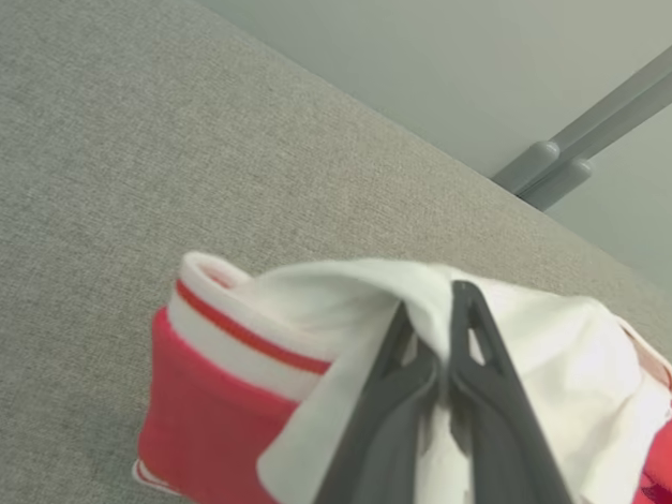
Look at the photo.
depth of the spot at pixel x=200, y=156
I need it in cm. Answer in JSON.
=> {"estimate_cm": 29.6}
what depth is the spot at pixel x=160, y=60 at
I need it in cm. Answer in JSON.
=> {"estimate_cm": 32.0}
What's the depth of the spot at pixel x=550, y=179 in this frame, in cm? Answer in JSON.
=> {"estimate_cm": 70.1}
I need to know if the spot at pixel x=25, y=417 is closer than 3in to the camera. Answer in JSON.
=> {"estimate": false}
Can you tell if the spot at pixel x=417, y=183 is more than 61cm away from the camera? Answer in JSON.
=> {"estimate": false}
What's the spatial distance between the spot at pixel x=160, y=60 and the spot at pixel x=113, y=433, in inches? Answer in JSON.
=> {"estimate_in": 8.2}
